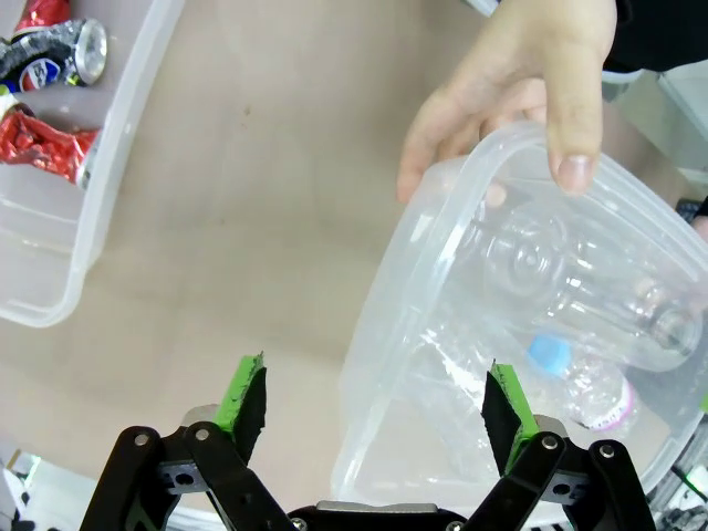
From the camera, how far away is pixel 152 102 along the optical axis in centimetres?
27.3

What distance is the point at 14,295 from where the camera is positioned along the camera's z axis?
11.16 inches

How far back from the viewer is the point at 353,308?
35.4cm

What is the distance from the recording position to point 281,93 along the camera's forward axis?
294mm

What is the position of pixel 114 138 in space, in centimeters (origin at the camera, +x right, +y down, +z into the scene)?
(-14.3, -7.9, 20.1)

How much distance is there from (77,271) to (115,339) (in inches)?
5.37

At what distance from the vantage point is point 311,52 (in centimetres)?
28.9

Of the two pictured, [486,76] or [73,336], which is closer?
[486,76]

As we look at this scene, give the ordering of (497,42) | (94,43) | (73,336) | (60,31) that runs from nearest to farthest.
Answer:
(497,42) → (60,31) → (94,43) → (73,336)

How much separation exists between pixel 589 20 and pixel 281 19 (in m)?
0.235

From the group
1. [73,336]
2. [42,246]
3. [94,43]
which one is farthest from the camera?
[73,336]

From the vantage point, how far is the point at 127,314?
0.314m

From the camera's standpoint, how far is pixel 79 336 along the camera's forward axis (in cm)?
30.8

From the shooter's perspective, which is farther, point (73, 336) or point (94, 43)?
point (73, 336)

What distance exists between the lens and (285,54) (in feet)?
0.936

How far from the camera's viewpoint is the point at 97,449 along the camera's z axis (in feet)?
1.120

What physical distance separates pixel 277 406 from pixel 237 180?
21.2 cm

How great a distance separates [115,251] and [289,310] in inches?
6.31

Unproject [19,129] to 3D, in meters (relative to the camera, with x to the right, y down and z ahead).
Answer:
(-0.260, -0.110, 0.219)

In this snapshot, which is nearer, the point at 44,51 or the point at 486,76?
the point at 486,76

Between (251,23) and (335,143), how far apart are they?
123 mm

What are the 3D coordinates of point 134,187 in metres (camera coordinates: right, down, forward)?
(-0.178, -0.068, 0.288)

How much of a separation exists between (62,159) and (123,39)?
11.1cm
